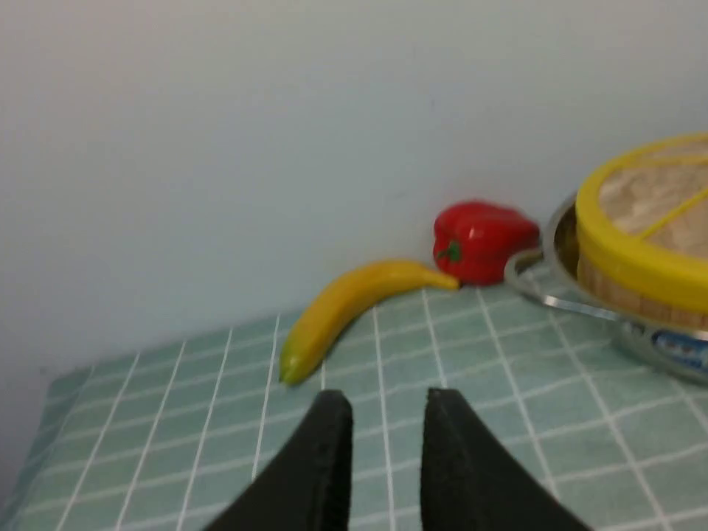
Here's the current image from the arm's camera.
1. Between the surface at (295, 420) and the surface at (681, 169), how far is it?
approximately 32.7 centimeters
2. From the surface at (243, 308), how far is the surface at (478, 504)?
approximately 58.9 centimeters
3. What is the depth value of the surface at (243, 308)?
approximately 65.4 centimeters
